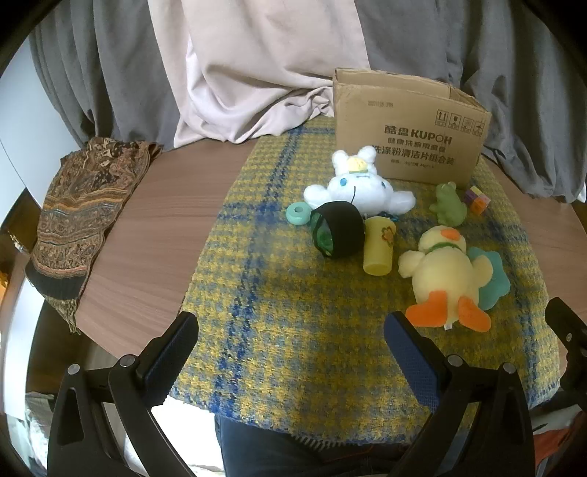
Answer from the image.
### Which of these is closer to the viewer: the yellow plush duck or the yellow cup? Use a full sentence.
Looking at the yellow plush duck and the yellow cup, what sits nearer the lens is the yellow plush duck.

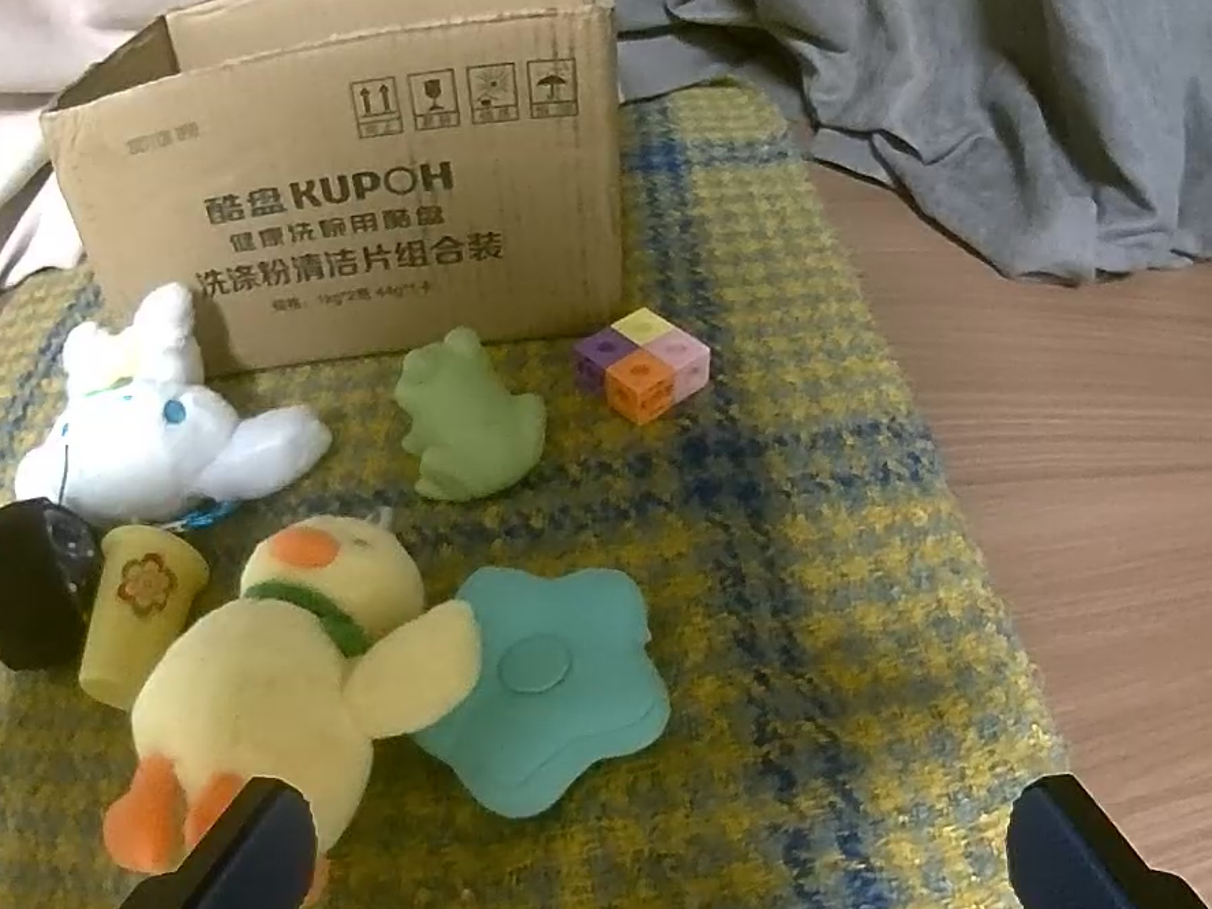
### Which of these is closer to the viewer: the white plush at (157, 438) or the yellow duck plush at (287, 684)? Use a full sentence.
Looking at the white plush at (157, 438) and the yellow duck plush at (287, 684), what sits nearer the lens is the yellow duck plush.

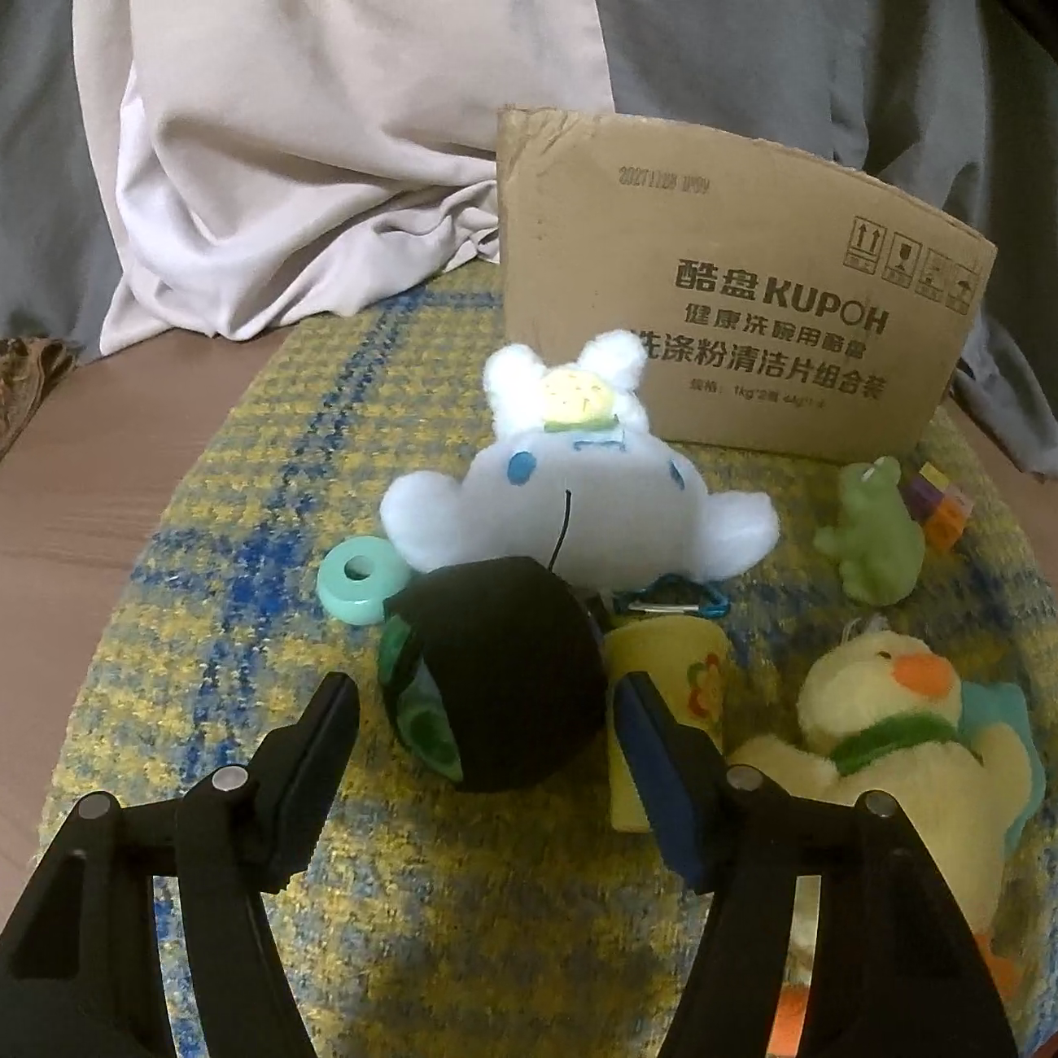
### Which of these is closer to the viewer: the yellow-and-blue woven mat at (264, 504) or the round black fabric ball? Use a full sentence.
Looking at the yellow-and-blue woven mat and the round black fabric ball, what sits nearer the lens is the round black fabric ball.

